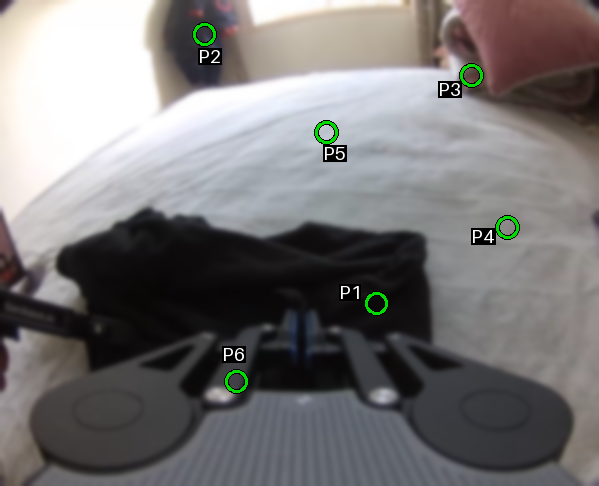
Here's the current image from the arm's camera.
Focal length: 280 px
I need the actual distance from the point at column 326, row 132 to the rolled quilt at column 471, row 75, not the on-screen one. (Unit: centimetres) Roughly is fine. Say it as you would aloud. fifty-five centimetres
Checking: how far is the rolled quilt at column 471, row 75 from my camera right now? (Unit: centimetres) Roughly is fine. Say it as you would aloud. fifty-eight centimetres
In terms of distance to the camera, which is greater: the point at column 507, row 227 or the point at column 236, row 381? the point at column 507, row 227
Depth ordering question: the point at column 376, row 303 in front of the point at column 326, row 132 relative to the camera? yes
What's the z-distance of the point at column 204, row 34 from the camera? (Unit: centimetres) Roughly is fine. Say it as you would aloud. one hundred seventy-two centimetres
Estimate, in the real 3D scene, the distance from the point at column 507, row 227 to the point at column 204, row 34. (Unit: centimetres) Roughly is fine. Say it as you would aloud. two hundred fifty-four centimetres
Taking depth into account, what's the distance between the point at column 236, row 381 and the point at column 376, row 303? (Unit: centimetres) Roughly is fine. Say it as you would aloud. eleven centimetres
